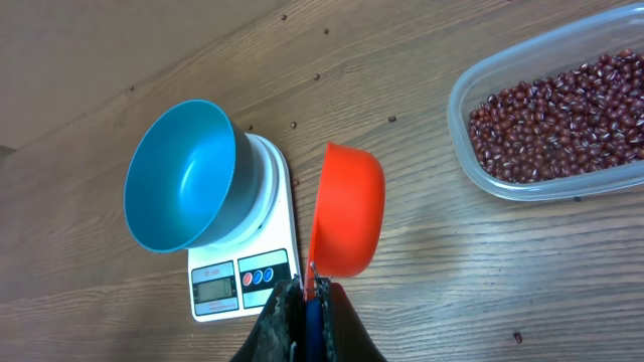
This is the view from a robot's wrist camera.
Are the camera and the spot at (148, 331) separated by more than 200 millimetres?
yes
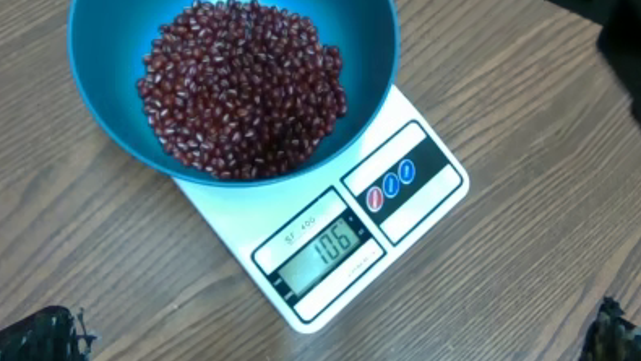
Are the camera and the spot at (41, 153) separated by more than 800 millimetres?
no
